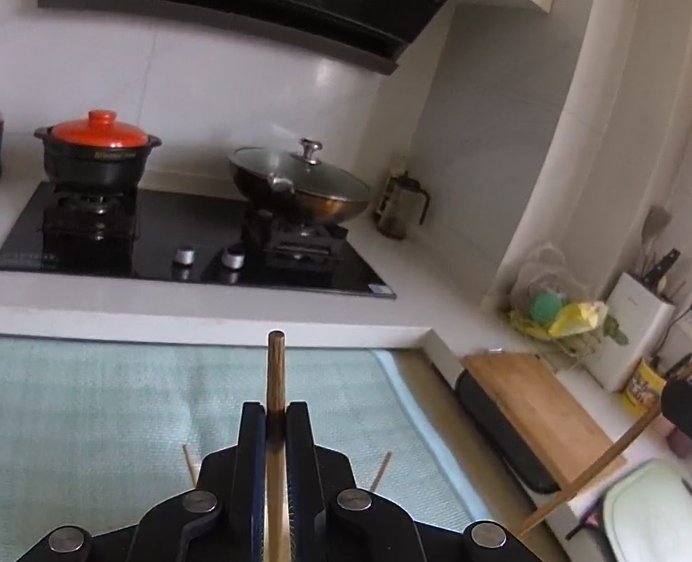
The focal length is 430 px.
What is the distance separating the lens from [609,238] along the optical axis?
2.940ft

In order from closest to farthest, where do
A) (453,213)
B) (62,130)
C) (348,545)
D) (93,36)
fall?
(348,545)
(62,130)
(93,36)
(453,213)

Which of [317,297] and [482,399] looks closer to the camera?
[482,399]

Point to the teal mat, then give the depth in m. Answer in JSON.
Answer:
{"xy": [29, 437], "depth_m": 0.376}

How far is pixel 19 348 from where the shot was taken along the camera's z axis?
0.47 metres

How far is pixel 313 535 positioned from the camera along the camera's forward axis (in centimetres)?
6.9

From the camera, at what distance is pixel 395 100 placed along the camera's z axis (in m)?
1.20

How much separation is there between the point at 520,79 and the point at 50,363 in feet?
3.66

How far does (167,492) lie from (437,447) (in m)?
0.41

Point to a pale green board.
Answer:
(660, 542)

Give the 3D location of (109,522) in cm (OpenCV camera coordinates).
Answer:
(-23.1, 24.7, 34.2)

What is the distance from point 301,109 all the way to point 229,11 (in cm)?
34.8

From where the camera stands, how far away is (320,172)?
87.6 cm

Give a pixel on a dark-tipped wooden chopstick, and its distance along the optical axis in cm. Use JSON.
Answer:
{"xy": [276, 367], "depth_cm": 14.3}

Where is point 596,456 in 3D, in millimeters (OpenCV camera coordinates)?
(432, 278, 596)

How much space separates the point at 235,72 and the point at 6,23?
60.0 cm

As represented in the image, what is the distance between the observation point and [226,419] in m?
0.54

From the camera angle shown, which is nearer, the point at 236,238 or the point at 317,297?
the point at 317,297

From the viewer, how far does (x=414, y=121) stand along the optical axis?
4.120 ft

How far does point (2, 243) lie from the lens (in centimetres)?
57.3
